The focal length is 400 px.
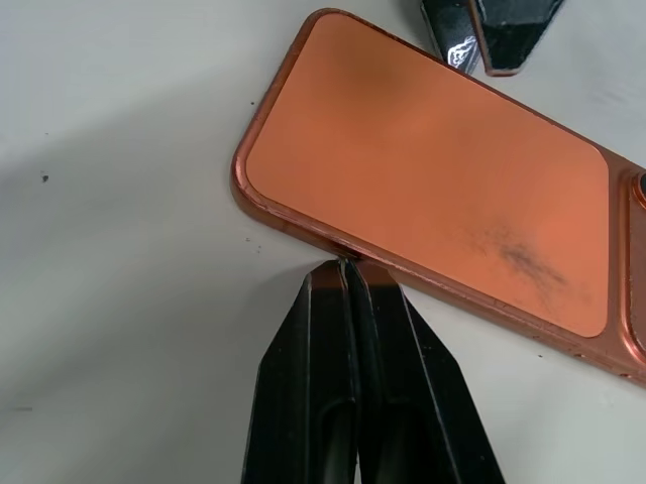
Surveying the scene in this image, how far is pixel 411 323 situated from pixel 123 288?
0.064 metres

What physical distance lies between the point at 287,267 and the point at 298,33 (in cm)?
6.9

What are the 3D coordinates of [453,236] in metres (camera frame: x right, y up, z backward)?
(0.036, 0.001, -0.106)

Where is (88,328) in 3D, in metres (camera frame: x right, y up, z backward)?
(-0.050, -0.019, -0.086)

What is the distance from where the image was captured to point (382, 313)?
0.069m

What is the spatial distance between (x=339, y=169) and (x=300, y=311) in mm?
45

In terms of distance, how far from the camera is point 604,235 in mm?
125

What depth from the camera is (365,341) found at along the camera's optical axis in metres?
0.065

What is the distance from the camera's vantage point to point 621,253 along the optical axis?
11.9 centimetres

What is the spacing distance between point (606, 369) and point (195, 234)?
0.120m

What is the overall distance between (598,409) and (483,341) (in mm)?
40

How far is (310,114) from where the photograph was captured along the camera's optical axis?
106 mm

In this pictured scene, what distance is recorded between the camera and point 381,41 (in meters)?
0.122

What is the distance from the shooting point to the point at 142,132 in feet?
0.336

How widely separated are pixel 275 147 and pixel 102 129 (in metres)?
0.044

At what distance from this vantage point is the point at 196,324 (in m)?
0.091

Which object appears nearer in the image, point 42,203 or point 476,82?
point 42,203

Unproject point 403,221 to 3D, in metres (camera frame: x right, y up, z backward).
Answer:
(0.023, 0.005, -0.106)

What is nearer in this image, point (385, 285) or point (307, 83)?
point (385, 285)

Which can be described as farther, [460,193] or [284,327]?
[460,193]

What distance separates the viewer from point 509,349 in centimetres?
10.7
